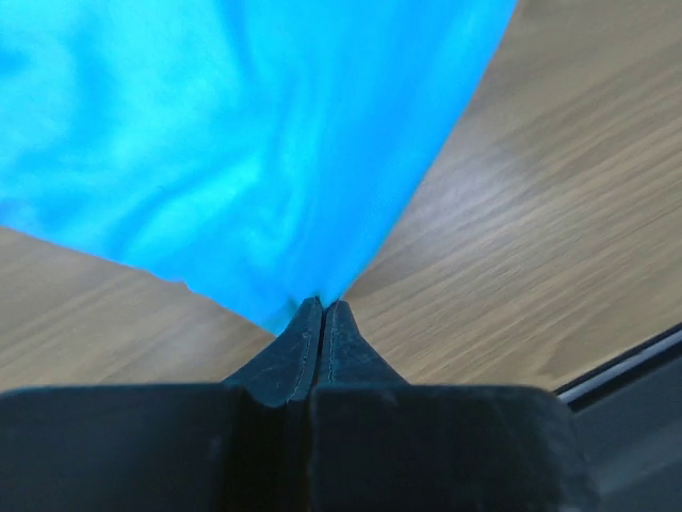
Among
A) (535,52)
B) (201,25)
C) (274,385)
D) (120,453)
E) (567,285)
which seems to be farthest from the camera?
(567,285)

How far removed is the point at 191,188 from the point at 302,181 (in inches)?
1.85

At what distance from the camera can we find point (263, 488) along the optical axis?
53 millimetres

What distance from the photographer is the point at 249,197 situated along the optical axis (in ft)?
0.60

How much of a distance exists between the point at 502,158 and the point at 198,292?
15.6 centimetres

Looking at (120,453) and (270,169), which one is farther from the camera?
(270,169)

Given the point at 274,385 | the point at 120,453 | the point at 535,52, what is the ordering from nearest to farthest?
1. the point at 120,453
2. the point at 274,385
3. the point at 535,52

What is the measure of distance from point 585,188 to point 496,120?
60 millimetres

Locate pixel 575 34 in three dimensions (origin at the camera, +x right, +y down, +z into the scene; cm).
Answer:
(10.8, -10.5, 19.1)

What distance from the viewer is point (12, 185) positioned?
167 millimetres

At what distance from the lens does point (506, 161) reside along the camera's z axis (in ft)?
0.66

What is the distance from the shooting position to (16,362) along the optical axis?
18.9cm

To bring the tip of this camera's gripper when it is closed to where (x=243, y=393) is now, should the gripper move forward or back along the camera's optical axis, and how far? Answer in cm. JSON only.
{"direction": "back", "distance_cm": 11.0}

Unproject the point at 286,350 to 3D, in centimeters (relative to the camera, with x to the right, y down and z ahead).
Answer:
(-1.3, 2.0, 9.6)

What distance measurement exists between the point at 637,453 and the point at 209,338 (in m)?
0.26

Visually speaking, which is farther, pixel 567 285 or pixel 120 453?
pixel 567 285

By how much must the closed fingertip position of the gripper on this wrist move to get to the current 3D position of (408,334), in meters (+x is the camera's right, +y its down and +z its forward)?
(0.039, 0.021, 0.064)

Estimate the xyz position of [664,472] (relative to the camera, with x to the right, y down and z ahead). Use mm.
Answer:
(198, 129, 255)

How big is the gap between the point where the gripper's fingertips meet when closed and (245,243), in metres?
0.06

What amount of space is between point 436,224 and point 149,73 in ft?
0.46

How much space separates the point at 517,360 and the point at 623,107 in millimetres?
138

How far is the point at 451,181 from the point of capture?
0.652 feet

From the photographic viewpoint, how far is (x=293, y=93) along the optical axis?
174 mm

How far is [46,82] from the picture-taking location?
0.531ft

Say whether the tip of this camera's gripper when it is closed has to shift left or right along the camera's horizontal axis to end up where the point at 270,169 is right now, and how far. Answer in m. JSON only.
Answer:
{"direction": "left", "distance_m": 0.026}

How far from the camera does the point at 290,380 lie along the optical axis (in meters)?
0.08

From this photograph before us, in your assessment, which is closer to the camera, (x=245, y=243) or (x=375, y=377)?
(x=375, y=377)
